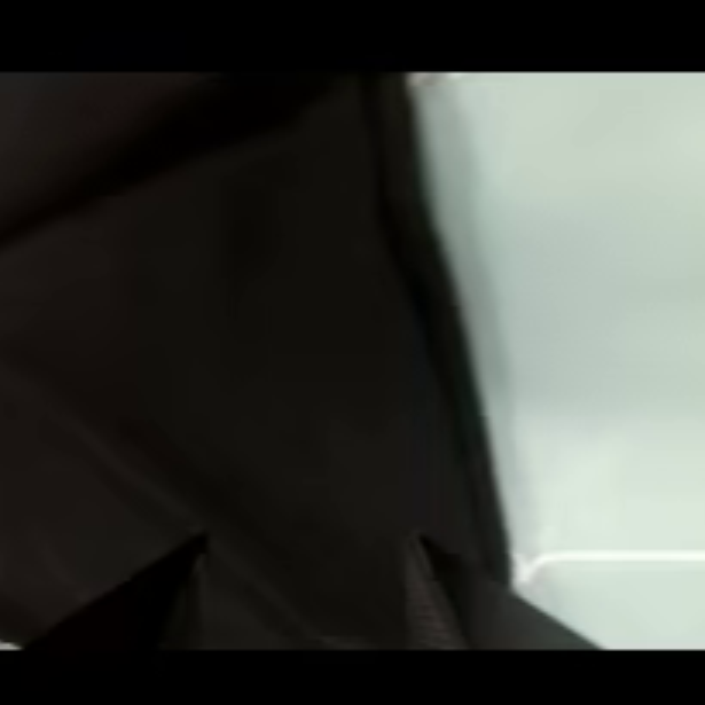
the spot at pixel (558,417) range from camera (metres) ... 0.197
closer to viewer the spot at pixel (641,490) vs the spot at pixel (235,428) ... spot at pixel (641,490)
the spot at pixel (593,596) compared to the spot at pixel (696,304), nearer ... spot at pixel (696,304)
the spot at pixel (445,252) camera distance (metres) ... 0.197
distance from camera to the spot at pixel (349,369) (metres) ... 0.217
